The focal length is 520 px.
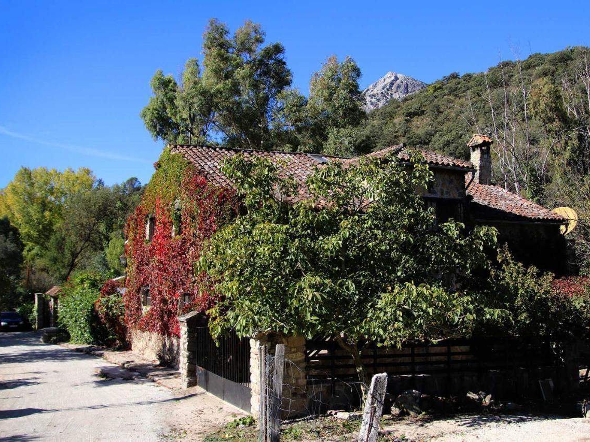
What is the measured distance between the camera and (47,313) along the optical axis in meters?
40.3

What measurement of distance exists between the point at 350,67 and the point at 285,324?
26.1m

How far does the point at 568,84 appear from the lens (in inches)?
1545

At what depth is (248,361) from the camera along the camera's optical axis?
11124mm

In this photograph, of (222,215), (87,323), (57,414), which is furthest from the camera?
(87,323)

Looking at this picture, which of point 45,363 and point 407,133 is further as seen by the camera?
point 407,133

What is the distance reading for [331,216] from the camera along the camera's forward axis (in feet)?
31.7

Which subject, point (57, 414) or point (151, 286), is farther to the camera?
point (151, 286)

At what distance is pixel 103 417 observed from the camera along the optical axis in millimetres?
11008

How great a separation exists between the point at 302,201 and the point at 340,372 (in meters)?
3.71

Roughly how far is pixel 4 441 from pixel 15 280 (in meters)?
40.6

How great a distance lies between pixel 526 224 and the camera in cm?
1878

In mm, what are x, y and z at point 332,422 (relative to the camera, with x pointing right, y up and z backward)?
(702, -3770, -9790)

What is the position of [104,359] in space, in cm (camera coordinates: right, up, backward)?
(-745, -545, -2070)

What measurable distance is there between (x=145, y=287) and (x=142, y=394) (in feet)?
22.0

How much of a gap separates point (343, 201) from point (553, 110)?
3017 cm

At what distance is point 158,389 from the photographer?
14.0m

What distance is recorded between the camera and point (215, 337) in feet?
31.4

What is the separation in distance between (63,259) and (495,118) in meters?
38.3

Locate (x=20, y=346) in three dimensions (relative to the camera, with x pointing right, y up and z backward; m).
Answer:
(-13.86, -6.37, -26.83)

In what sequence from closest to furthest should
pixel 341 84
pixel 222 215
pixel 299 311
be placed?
pixel 299 311 → pixel 222 215 → pixel 341 84

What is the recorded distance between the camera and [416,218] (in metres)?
9.81
